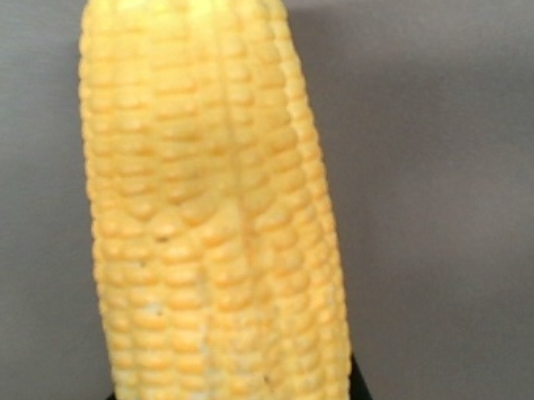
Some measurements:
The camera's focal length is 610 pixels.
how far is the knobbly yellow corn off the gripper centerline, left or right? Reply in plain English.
For the knobbly yellow corn: 0.4cm left.
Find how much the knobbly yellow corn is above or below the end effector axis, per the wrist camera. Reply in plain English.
4.7cm up relative to the gripper axis.
